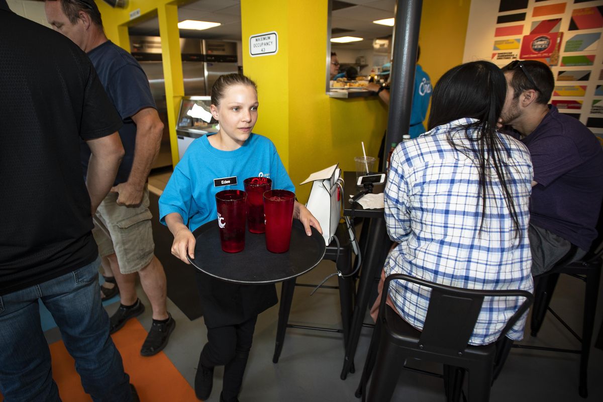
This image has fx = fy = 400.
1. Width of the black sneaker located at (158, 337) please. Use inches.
3.9 inches
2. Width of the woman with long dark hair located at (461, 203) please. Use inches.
15.5 inches
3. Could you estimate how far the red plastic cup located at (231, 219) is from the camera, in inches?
38.5 inches
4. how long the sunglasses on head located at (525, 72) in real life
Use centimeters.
16.6 centimeters
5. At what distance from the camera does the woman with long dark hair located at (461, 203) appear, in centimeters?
106.1 centimeters
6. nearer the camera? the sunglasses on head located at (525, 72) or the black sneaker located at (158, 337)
The sunglasses on head
